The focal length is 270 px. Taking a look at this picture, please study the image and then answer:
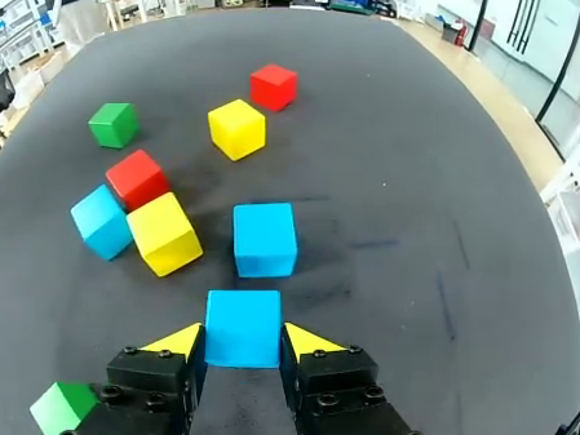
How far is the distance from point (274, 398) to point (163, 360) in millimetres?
74

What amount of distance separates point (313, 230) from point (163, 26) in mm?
493

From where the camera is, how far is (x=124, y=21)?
2.557m

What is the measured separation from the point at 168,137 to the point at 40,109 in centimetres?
26.3

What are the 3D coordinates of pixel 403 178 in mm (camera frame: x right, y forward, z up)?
(90, 202, 31)

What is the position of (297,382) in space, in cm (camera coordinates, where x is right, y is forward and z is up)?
(0.4, 7.1, -4.9)

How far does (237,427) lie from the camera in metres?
0.104

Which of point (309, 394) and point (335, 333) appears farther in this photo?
point (335, 333)

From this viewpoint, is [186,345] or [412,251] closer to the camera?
[186,345]

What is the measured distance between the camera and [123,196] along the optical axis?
13.9cm

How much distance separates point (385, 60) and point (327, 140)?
22.8cm

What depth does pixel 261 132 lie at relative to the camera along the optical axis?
194mm

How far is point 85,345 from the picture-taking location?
4.47 inches

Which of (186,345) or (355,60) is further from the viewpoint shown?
(355,60)

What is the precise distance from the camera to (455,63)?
97.15 inches

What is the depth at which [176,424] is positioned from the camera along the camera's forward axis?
0.176 ft

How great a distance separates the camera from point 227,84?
257 mm

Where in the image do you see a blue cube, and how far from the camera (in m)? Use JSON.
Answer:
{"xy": [242, 324], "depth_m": 0.100}
